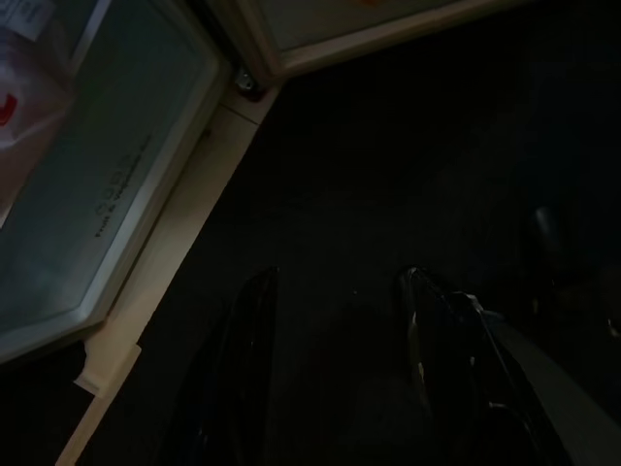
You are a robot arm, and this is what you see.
measured distance point <536, 438> to point <157, 133> (cm) = 55.7
point <172, 153> camera range (cm) = 56.5
direct distance point <526, 209>–point <141, 316> (cm) = 64.3
depth reading for point <157, 133> (cm) = 53.1
farther target (point <141, 316>, point <536, 438>) = point <141, 316>
distance between point <138, 442> and point <176, 346> (cm) = 17.7
